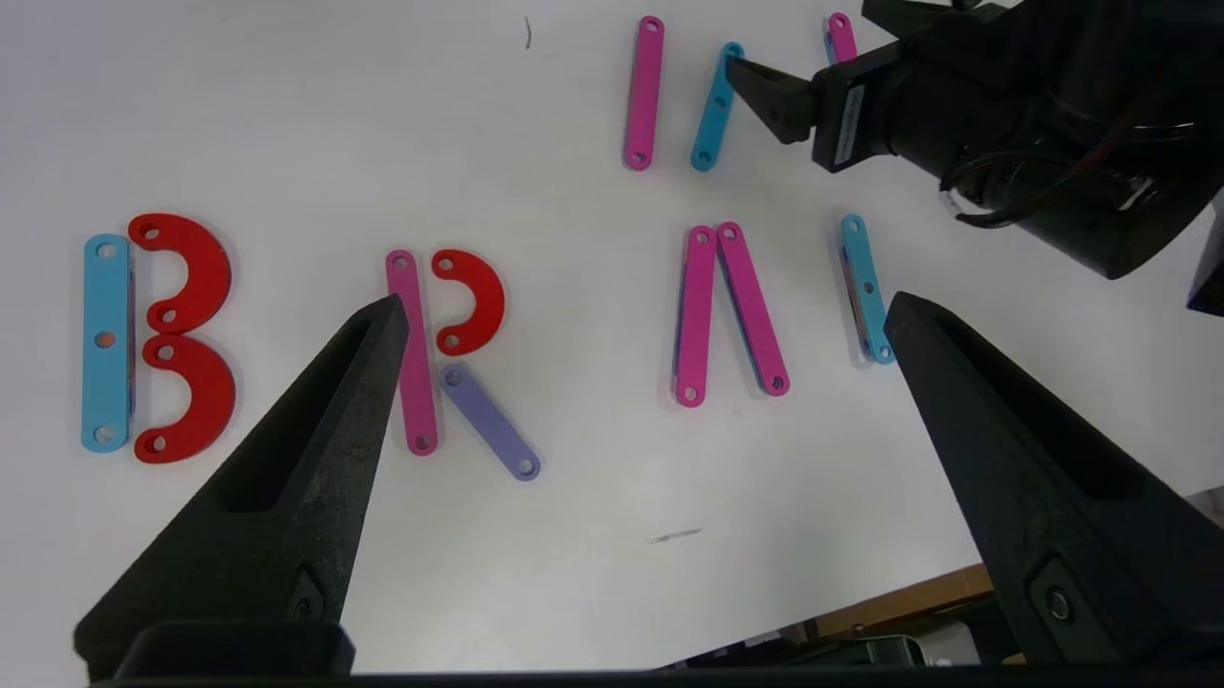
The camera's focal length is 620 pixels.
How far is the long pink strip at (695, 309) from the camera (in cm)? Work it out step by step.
Physical size ≈ 13.2 cm
Edge pixels: (688, 406), (702, 226)
Apparent size = sqrt((702 - 688)^2 + (406 - 226)^2) = 181 px
Depth = focal length * physical size / apparent size = 620 * 13.2 / 181 = 45.2 cm
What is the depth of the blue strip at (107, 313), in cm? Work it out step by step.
Physical size ≈ 12.1 cm
Edge pixels: (106, 451), (109, 234)
Apparent size = sqrt((109 - 106)^2 + (451 - 234)^2) = 217 px
Depth = focal length * physical size / apparent size = 620 * 12.1 / 217 = 34.6 cm
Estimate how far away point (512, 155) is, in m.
0.43
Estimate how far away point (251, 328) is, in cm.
36.1
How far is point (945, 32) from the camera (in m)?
0.29
